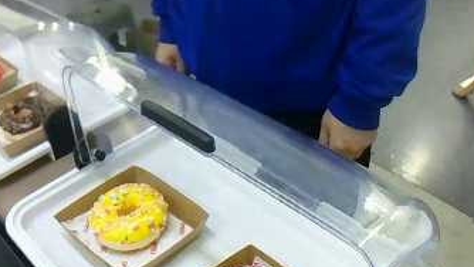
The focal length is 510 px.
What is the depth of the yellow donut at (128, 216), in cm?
61.7
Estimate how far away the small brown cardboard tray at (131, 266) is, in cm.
60.6
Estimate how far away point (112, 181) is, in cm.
64.4
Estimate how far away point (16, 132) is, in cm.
76.2
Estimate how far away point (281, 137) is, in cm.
44.1
